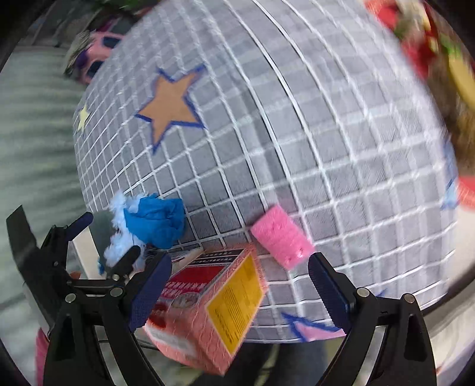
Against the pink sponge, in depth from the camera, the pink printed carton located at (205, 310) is closer.
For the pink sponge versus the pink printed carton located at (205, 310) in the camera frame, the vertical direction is up.
